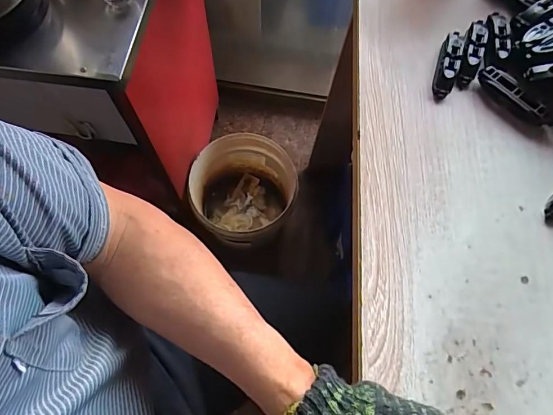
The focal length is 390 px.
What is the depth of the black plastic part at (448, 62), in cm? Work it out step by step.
Opposite edges: (456, 31), (439, 102)
Physical size: about 7.7 cm
Size in pixels = sqrt((456 - 439)^2 + (102 - 31)^2) = 73 px
Depth = focal length * physical size / size in pixels = 390 * 7.7 / 73 = 41.1 cm
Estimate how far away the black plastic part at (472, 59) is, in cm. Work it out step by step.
Opposite edges: (480, 20), (465, 89)
Physical size: about 7.5 cm
Size in pixels = sqrt((480 - 465)^2 + (89 - 20)^2) = 71 px
Depth = focal length * physical size / size in pixels = 390 * 7.5 / 71 = 41.2 cm
